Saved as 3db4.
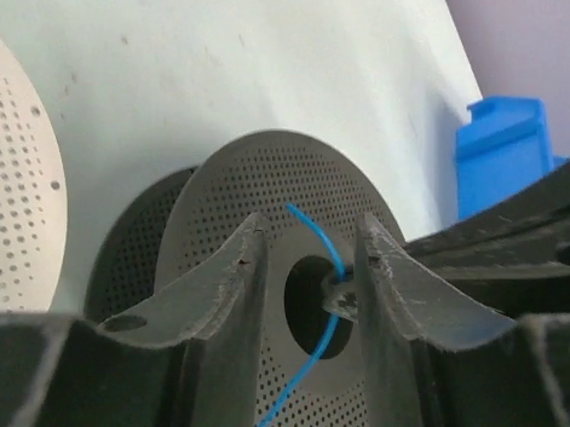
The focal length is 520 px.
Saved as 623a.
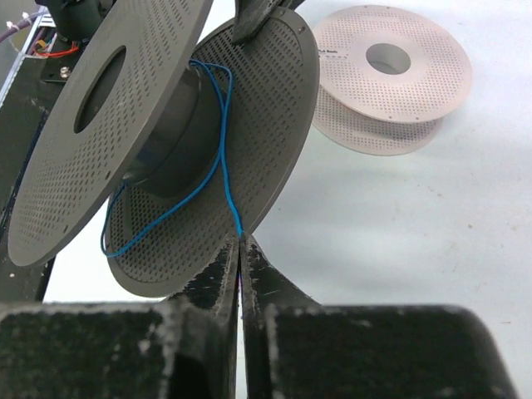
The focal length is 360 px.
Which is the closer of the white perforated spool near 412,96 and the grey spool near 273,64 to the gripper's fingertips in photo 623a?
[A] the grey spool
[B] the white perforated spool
A

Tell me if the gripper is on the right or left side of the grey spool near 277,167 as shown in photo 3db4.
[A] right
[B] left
A

